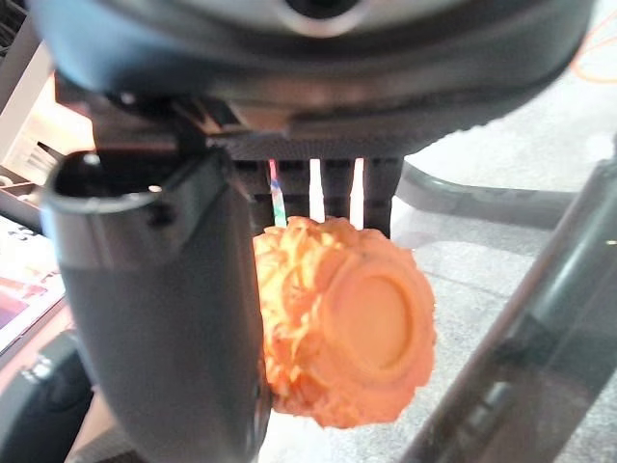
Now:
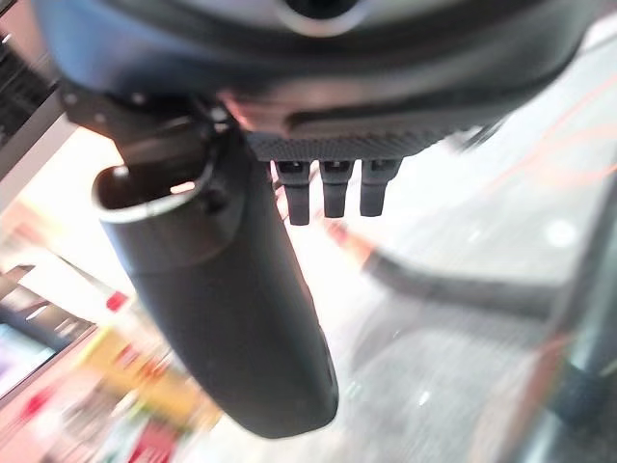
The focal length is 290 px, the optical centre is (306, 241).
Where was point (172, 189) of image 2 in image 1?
moved
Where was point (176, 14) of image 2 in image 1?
on the gripper
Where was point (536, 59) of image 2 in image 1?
on the gripper
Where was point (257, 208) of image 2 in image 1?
on the gripper
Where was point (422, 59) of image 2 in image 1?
on the gripper
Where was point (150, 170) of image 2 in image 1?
on the gripper
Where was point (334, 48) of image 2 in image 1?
on the gripper
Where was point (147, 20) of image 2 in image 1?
on the gripper
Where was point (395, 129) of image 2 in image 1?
on the gripper
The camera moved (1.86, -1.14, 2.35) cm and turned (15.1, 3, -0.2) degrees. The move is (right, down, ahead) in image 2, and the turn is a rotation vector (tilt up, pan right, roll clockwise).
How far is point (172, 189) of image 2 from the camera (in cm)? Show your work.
In image 1: it moved, so can't triangulate
Estimated depth: about 5.7 cm
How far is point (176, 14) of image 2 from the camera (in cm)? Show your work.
In image 1: it moves with the camera, so can't triangulate
Estimated depth: about 4.0 cm
